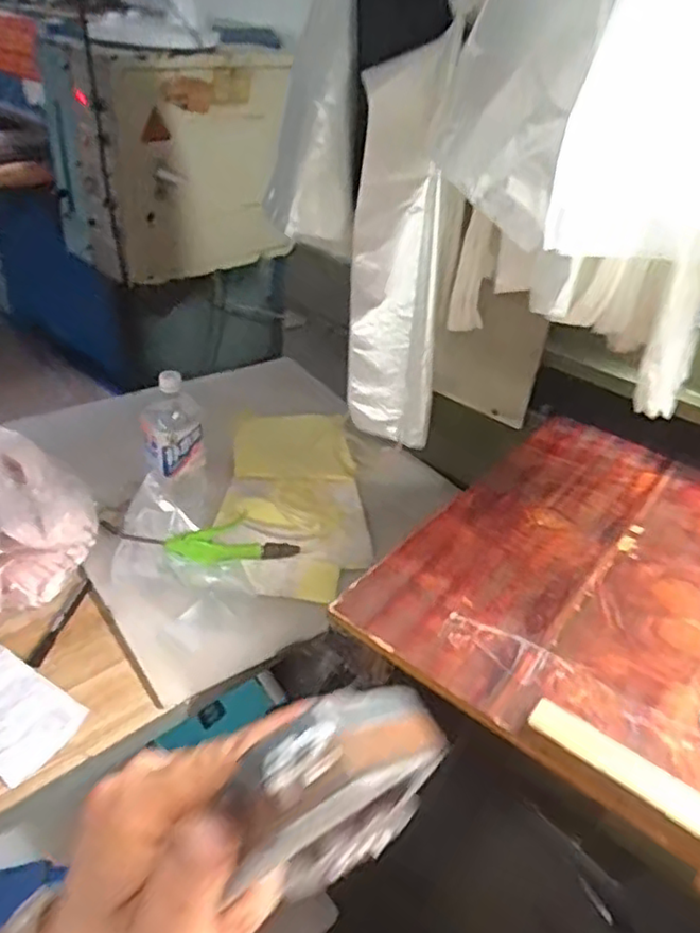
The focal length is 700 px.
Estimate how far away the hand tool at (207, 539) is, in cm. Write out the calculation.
Edges: (100, 520), (300, 551)
True size parallel to the image plane ~ 28.1 cm
Size in pixels = sqrt((300 - 100)**2 + (551 - 520)**2) = 202 px
Depth = focal length * true size / size in pixels = 700 * 28.1 / 202 = 97.4 cm
